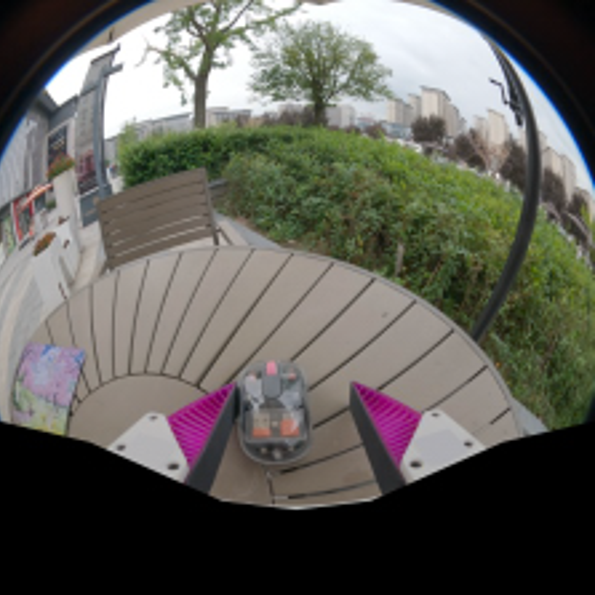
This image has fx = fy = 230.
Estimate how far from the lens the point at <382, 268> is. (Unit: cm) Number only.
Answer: 160.3
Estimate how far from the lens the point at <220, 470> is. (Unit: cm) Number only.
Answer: 14.3
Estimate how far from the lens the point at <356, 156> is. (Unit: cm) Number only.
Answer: 209.0
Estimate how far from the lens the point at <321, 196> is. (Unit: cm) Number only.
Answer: 192.3
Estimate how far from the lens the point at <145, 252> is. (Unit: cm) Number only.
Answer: 77.5
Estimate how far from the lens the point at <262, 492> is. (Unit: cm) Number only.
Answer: 13.2
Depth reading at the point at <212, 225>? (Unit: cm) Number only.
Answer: 87.8
